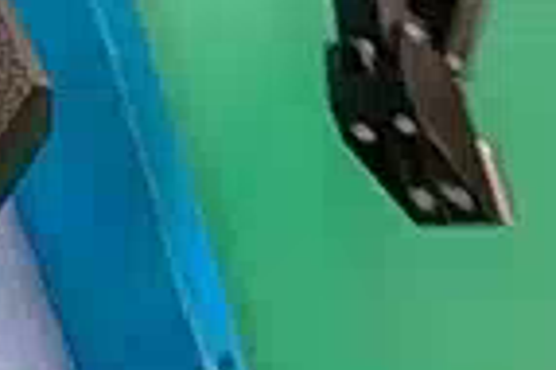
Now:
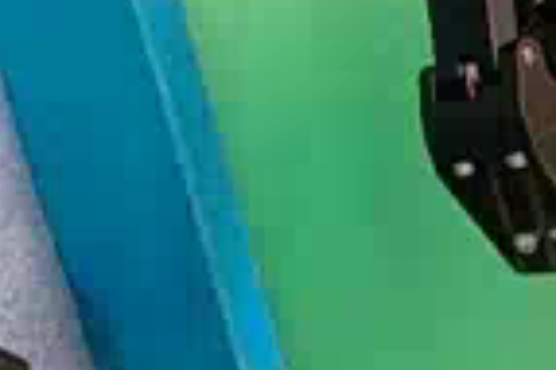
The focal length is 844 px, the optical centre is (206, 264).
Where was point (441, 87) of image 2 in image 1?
[344, 62]
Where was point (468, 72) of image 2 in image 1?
[363, 46]
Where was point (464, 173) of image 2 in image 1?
[367, 139]
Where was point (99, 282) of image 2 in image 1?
[61, 246]
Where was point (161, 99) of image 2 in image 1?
[111, 76]
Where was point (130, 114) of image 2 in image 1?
[84, 91]
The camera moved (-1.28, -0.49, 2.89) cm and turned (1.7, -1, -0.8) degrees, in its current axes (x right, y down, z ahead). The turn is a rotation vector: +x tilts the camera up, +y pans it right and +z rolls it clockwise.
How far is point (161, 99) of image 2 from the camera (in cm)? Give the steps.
Same point in image 1: (111, 76)
Lens distortion: small
Corrected for the turn = (111, 76) rotated by (-1.7, 1, 0.8) degrees = (129, 101)
Parallax in x = 129 − 161 = -32 px
Pixels from centre = 129 − 206 = -77 px
Depth = (focal length × move right − pixels from centre × move ahead) ÷ parallax = (844 × (-1.28) − (-77) × 2.89) ÷ (-32) = (-1080.32 − (-222.53)) ÷ (-32) = -857.79 ÷ (-32) = 26.8 cm
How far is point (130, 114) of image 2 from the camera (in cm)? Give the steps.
Same point in image 1: (84, 91)
Lens distortion: small
Corrected for the turn = (84, 91) rotated by (-1.7, 1, 0.8) degrees = (102, 116)
Parallax in x = 102 − 130 = -28 px
Pixels from centre = 102 − 206 = -104 px
Depth = (focal length × move right − pixels from centre × move ahead) ÷ parallax = (844 × (-1.28) − (-104) × 2.89) ÷ (-28) = (-1080.32 − (-300.56)) ÷ (-28) = -779.76 ÷ (-28) = 27.8 cm
